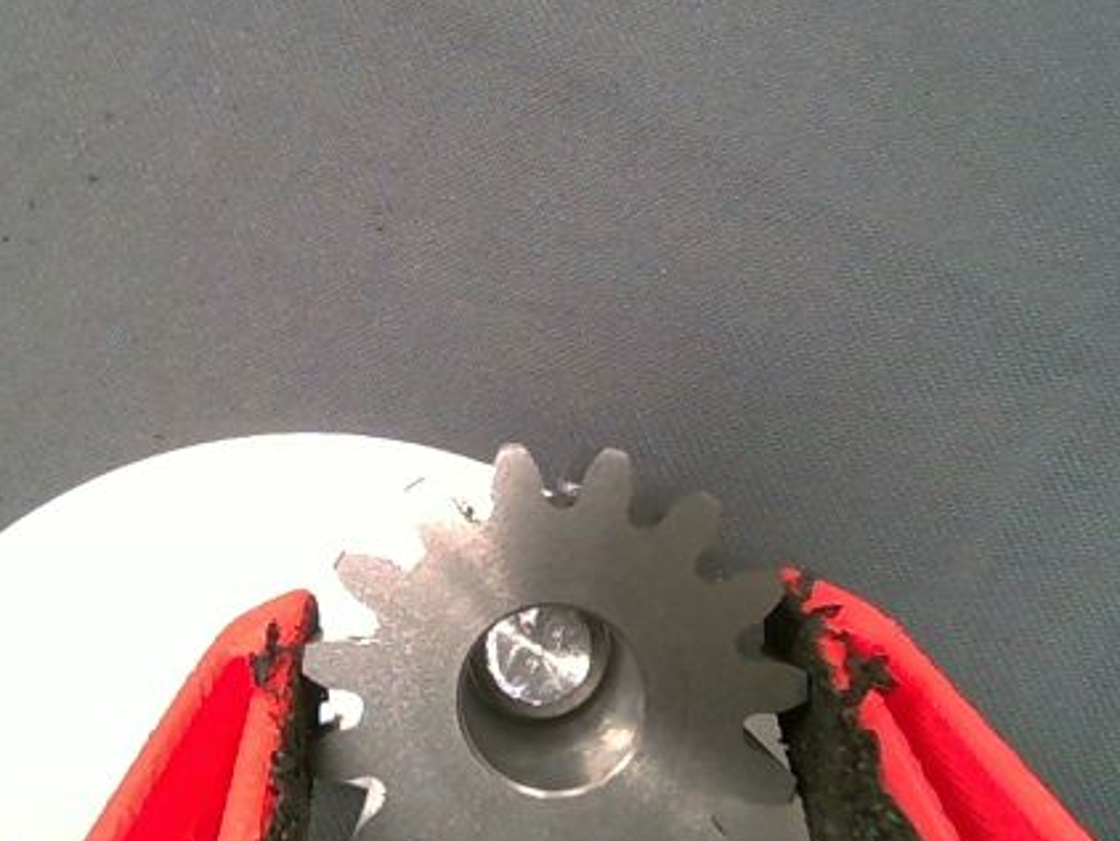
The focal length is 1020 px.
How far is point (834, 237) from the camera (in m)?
0.147
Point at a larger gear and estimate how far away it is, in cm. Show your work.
Position in the image: (609, 818)
Edge pixels: (321, 741), (773, 660)
Apparent size = √((773 - 321)² + (741 - 660)²) = 459 px
Real size ≈ 3.7 cm
Depth = focal length × real size / apparent size = 1020 × 3.7 / 459 = 8.2 cm
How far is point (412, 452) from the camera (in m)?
0.136
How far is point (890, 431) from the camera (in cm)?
14.2
